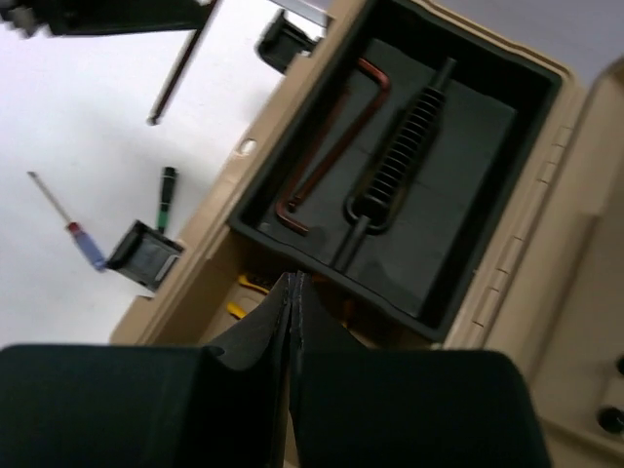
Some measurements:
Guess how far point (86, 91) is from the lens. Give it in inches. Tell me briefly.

That's 20.6 inches.

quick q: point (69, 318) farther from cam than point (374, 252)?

yes

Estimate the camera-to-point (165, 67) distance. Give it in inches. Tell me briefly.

Point (165, 67) sits about 21.1 inches away.

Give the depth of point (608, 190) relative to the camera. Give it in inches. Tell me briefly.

Point (608, 190) sits about 11.8 inches away.

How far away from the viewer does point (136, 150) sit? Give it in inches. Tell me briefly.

The depth is 20.0 inches.

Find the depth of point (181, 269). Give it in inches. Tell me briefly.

It's 12.1 inches away.

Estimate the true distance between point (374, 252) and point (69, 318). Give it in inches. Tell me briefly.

14.9 inches

